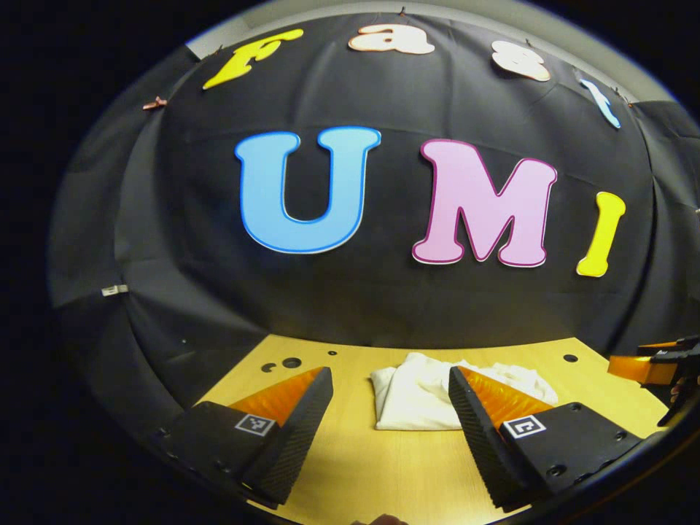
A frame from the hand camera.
[request] What's the distance to point (x=351, y=170) from the camera position (mm)? Leave out the unit.
[reply] 439
[request] Roughly how far is point (x=266, y=359) from point (x=537, y=317) in the actual scene (mm)? Leave out the unit.
[reply] 774
[request] How far is it from point (x=410, y=421) over to point (x=300, y=257) (mm)? Leave out the unit.
[reply] 442
[request] What distance separates point (x=300, y=257) from the camera (mm)? Leave out the unit.
[reply] 523
[request] ok so point (x=410, y=421) and point (x=266, y=359), which one is further away from the camera in this shot
[reply] point (x=266, y=359)
